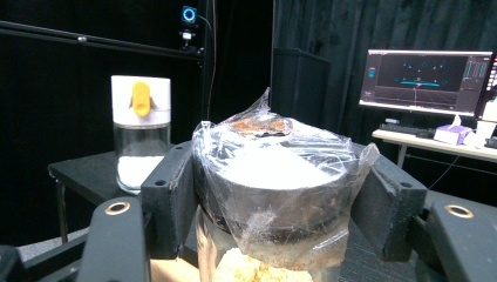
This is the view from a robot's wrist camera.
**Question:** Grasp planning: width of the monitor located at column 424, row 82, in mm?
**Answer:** Maybe 348 mm.

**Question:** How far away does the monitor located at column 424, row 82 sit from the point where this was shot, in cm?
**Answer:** Looks like 147.8 cm.

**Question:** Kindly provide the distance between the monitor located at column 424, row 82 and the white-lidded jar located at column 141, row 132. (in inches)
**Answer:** Roughly 67.2 in.

